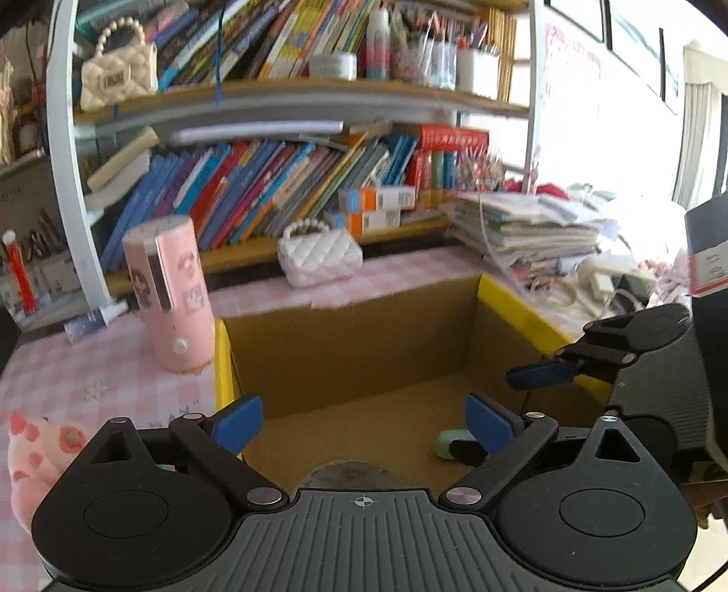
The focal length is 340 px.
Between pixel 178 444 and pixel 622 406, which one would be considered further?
pixel 622 406

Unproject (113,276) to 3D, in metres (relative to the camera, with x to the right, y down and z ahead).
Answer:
(-0.442, -0.067, 0.476)

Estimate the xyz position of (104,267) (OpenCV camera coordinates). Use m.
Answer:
(-0.466, -0.085, 0.472)

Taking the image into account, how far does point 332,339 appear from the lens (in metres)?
0.28

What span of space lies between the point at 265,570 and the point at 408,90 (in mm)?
651

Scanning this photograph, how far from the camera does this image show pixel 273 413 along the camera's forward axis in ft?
0.95

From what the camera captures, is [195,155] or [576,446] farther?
[195,155]

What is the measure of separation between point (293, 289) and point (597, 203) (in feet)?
4.11

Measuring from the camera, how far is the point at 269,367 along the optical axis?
0.27 meters

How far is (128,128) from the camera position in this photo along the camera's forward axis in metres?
0.46

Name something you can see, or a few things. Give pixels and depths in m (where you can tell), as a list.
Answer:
- open cardboard box [354, 332]: 0.281 m
- pink plush [32, 456]
- white quilted purse [318, 257]: 0.516 m

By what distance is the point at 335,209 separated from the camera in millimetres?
630

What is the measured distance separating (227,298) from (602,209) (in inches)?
52.55

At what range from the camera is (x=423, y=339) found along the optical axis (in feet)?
1.01

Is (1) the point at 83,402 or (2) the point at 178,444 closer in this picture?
(2) the point at 178,444

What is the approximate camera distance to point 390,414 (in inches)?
11.83

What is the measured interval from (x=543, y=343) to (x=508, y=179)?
694 mm

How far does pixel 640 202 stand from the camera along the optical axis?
138.9 cm
